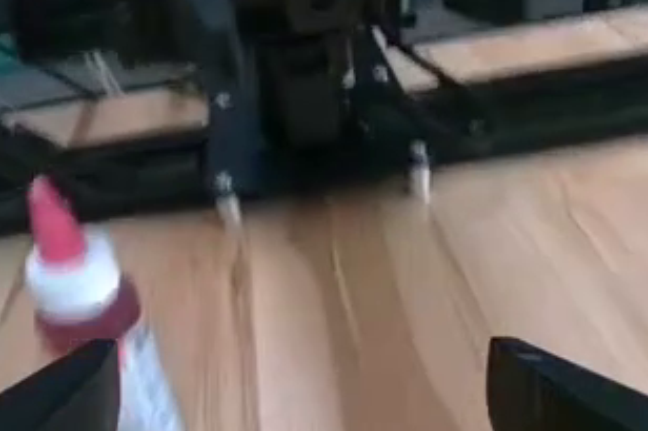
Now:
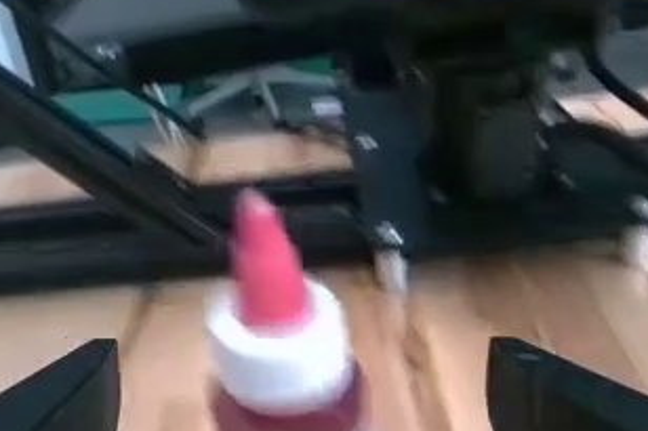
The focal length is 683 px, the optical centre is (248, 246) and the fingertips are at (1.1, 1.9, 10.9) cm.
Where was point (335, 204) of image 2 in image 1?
[187, 157]
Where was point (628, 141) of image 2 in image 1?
[405, 97]
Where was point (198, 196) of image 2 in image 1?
[72, 159]
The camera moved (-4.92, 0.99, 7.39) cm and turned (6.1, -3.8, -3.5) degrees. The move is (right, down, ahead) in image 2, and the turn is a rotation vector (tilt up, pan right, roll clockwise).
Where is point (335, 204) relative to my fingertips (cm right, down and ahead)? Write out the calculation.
Match in image 1: (187, 157)
Lens distortion: small
With the camera's turn undone = (187, 157) rotated by (-6.1, 3.8, 3.5) degrees = (236, 228)
Shift in x = 236 - 335 = -99 px
Pixels from centre = 236 - 248 = -12 px
Depth = (focal length * move right - pixels from centre * move ahead) / shift = (683 * (-4.92) - (-12) * 7.39) / (-99) = (-3360.36 - (-88.68)) / (-99) = -3271.68 / (-99) = 33.0 cm
Right of the camera = (x - centre x) * depth / focal length = (335 - 248) * 33.0 / 683 = 4.2 cm
Down from the camera = (y - centre y) * depth / focal length = (204 - 246) * 33.0 / 683 = -2.0 cm
Offset = (right, down, depth) - fingertips = (4.2, -2.0, 33.0) - (1.1, 1.9, 10.9) = (3.1, -3.9, 22.1) cm
Would closing now pinch that exact spot? no
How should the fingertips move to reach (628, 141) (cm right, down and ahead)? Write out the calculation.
Match in image 1: (405, 97)
Lens distortion: small
With the camera's turn undone = (405, 97) rotated by (-6.1, 3.8, 3.5) degrees = (457, 181)
Shift in x = 457 - 628 = -171 px
Pixels from centre = 457 - 248 = 209 px
Depth = (focal length * move right - pixels from centre * move ahead) / shift = (683 * (-4.92) - 209 * 7.39) / (-171) = (-3360.36 - 1544.51) / (-171) = -4904.87 / (-171) = 28.7 cm
Right of the camera = (x - centre x) * depth / focal length = (628 - 248) * 28.7 / 683 = 16.0 cm
Down from the camera = (y - centre y) * depth / focal length = (141 - 246) * 28.7 / 683 = -4.4 cm
Offset = (right, down, depth) - fingertips = (16.0, -4.4, 28.7) - (1.1, 1.9, 10.9) = (14.9, -6.3, 17.8) cm
Would closing now pinch that exact spot? no
